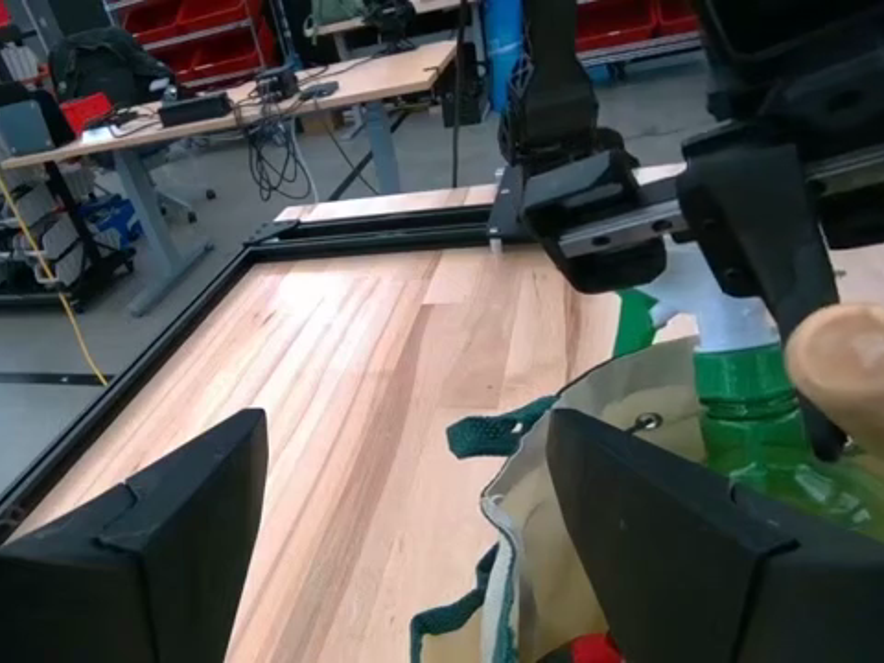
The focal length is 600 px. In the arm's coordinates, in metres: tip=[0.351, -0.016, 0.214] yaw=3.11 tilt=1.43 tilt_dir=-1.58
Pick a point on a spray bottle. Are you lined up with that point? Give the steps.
Spray bottle: pixel (768, 433)
Where the gripper would land if it went straight down: below the picture
Gap right in the picture ~ 0.111 m
Gap up in the picture ~ 0.068 m
Picture right, in the arm's axes = (cos(yaw), sin(yaw)) = (cos(3.11), sin(3.11)) = (-1.000, 0.032)
Picture up, in the arm's axes = (-sin(yaw), cos(yaw)) = (-0.032, -1.000)
Move = gap right * picture right + gap up * picture up = 0.111 * (-1.000, 0.032) + 0.068 * (-0.032, -1.000) = (-0.113, -0.064) m
New position = tip + move = (0.351, -0.016) + (-0.113, -0.064) = (0.238, -0.080) m
Distance to move = sqrt((-0.113)**2 + (-0.064)**2) = 0.130 m
Lined up (within 0.02 m)? 0.130 >= 0.02, so no
